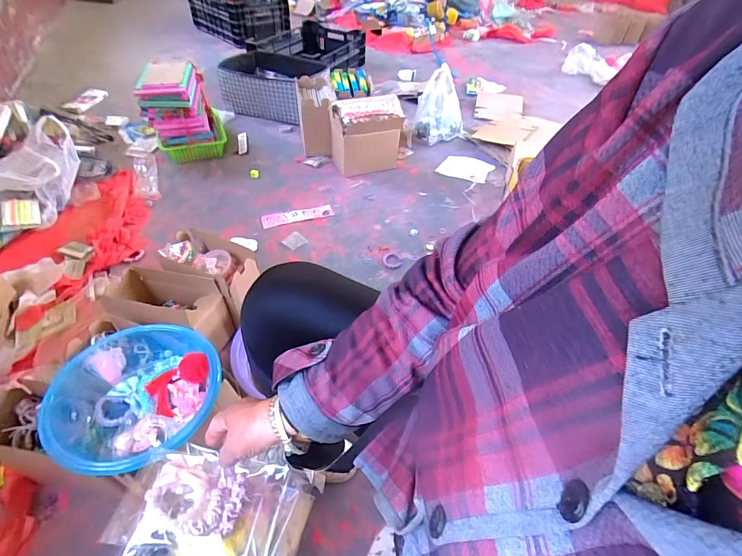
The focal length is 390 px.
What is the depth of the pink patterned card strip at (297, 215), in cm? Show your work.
Endpoints: (261, 223), (332, 208)
Physical size ≈ 24.1 cm
Size in pixels = √((332 - 261)² + (223 - 208)²) = 73 px
Distance from the camera = focal length · physical size / size in pixels = 390 · 24.1 / 73 = 128.8 cm
